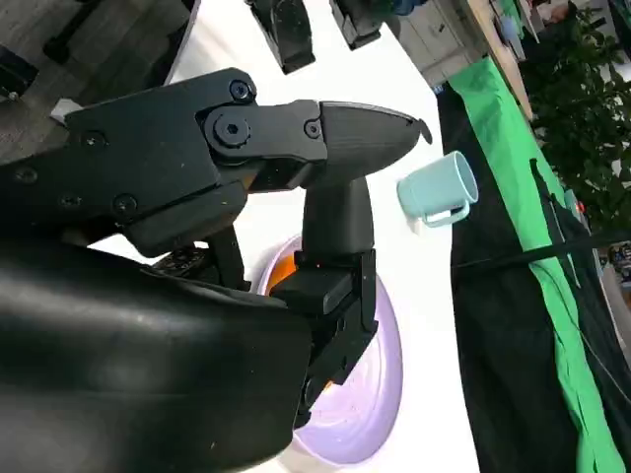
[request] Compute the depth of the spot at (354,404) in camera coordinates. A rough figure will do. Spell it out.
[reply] three hundred fifty millimetres
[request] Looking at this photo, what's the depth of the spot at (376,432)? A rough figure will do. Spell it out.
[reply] three hundred thirty-four millimetres
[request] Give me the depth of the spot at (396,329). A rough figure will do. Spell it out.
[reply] four hundred nine millimetres
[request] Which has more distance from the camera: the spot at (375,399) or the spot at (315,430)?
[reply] the spot at (375,399)
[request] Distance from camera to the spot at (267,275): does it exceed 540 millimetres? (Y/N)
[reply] N
